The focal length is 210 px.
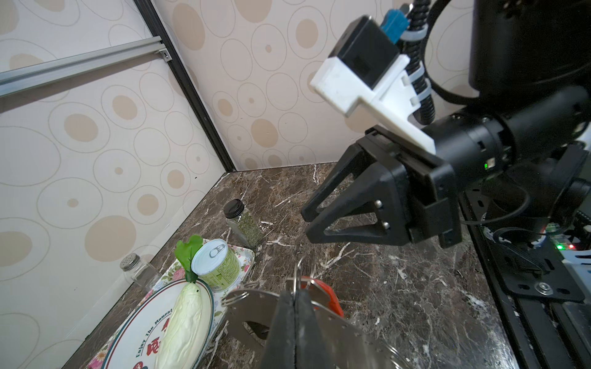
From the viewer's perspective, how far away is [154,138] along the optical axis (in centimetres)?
61.2

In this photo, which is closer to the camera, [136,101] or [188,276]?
[188,276]

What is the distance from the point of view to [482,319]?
0.26 metres

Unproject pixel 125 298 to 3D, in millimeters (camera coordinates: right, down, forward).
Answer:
(-390, 249, 477)

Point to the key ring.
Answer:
(249, 307)

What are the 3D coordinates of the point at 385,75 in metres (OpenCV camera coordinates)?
(0.055, -0.060, 0.123)

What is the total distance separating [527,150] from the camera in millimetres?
138

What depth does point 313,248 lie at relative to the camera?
42.1cm

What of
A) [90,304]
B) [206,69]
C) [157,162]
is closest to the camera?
[90,304]

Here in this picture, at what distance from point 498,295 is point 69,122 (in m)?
0.82

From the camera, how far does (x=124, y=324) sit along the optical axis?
388 mm

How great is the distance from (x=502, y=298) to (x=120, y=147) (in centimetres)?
80.3

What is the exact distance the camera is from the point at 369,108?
0.13 metres

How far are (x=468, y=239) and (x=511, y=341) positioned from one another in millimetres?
135

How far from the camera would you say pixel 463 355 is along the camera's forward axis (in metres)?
0.24

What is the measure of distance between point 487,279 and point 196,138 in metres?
0.82

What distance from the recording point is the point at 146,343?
0.37 m

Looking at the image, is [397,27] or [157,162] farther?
[157,162]
